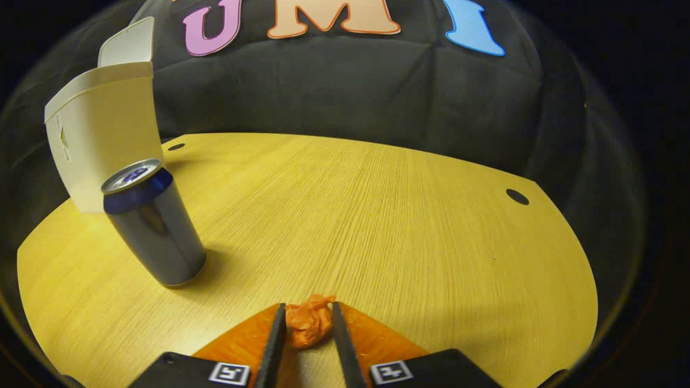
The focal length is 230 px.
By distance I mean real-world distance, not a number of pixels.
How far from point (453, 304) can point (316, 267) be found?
0.130 metres

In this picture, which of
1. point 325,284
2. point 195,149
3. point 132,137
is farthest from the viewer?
point 195,149

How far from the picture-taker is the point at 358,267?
0.193 metres

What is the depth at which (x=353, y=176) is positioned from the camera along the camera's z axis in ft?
1.195

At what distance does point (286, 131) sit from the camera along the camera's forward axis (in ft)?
2.075

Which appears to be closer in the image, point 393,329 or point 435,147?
point 393,329

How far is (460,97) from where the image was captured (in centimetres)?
48.7

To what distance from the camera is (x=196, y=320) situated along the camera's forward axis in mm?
121

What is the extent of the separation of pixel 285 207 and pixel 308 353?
0.644 ft

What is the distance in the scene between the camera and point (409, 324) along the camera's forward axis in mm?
142

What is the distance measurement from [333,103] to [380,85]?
0.440 ft

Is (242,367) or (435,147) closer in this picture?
(242,367)

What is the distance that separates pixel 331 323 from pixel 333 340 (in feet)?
0.066

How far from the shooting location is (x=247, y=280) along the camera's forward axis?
0.544ft

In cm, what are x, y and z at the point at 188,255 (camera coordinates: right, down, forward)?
(-12.9, 5.3, 14.9)

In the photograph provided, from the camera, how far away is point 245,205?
0.271 meters

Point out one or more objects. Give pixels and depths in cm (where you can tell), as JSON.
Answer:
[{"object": "dark pop can", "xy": [151, 223], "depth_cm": 11.2}, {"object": "white bin", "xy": [103, 135]}, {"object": "wooden table", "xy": [395, 211], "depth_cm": 28.2}, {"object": "small orange crumpled paper", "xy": [307, 326], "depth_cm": 11.5}]

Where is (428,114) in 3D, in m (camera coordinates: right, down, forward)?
(0.221, -0.239, 0.535)
